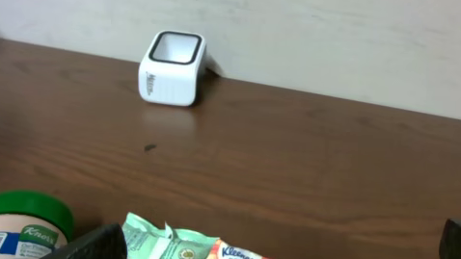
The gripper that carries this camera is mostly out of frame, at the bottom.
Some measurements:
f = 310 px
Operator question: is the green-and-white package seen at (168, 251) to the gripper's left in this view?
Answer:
Yes
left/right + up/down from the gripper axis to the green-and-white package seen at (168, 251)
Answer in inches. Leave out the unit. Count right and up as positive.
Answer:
-3.3, -4.2
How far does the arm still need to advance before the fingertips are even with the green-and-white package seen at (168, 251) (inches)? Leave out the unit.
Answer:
4.1
